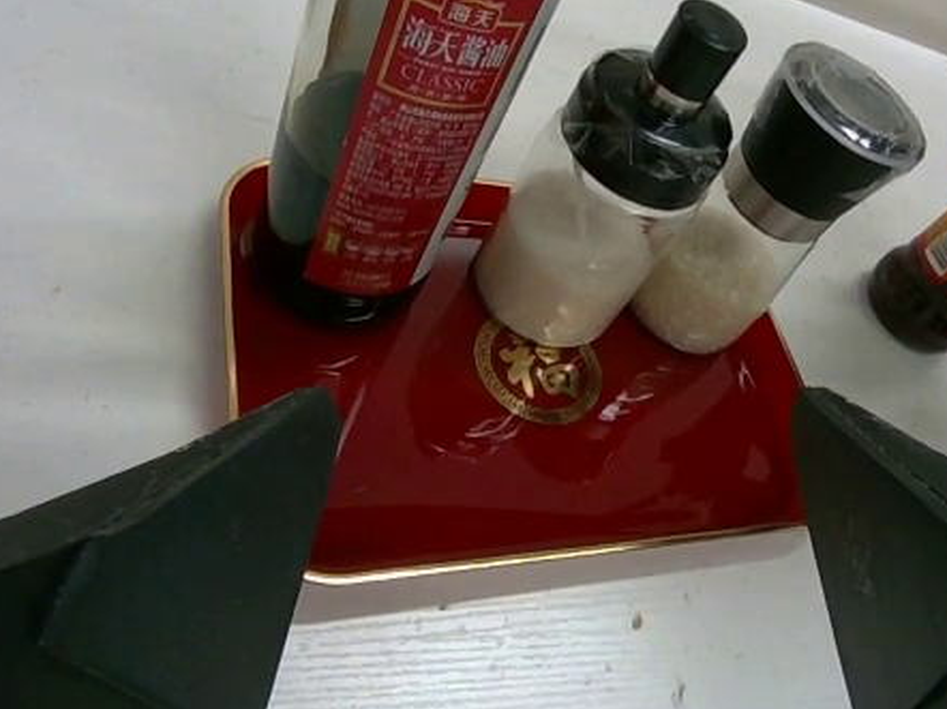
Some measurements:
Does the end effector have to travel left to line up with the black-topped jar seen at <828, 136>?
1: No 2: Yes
1
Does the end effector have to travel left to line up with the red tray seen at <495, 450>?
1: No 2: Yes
2
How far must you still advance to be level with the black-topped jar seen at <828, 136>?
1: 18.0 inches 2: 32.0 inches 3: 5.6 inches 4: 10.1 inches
3
